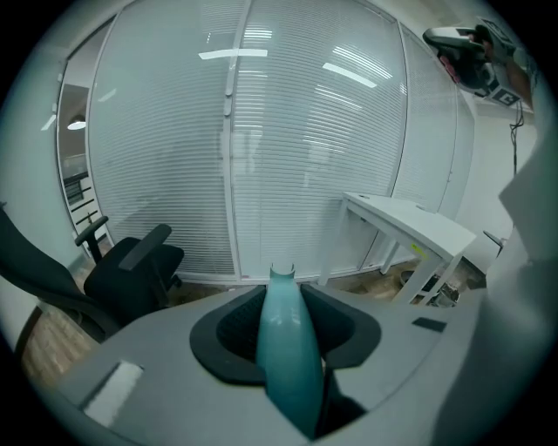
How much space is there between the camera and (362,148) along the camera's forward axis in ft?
2.10

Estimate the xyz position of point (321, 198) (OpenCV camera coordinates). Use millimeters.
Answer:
(231, -139, 746)

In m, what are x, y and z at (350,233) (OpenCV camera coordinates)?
(0.499, 0.088, 0.898)

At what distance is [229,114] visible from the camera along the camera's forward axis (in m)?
0.47

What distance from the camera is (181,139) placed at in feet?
1.60

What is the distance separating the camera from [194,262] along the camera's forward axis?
2.709 feet

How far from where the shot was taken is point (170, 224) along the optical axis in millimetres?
675

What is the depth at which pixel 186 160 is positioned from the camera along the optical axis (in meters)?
0.54

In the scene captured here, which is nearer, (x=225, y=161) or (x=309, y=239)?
(x=225, y=161)

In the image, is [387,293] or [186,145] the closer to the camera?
[186,145]

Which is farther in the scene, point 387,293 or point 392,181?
point 387,293

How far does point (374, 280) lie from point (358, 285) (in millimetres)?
209

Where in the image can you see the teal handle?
[286,349]

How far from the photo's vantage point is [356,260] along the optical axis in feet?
3.48

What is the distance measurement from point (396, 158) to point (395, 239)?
2.274 ft

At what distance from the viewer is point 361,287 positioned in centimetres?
98.2

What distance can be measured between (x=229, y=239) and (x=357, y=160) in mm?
886

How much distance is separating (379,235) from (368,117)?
2.943 feet
